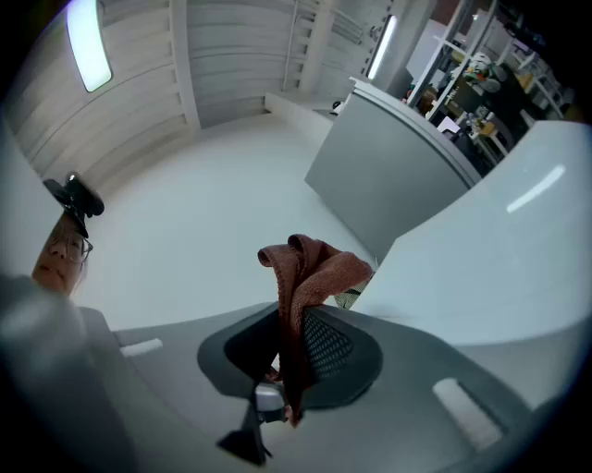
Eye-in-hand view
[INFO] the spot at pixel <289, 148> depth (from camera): 111.7 centimeters
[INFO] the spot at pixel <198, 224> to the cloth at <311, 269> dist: 82.0 centimeters
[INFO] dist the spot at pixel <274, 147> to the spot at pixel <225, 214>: 75.8 centimeters
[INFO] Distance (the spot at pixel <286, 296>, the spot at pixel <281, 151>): 122.8 centimeters
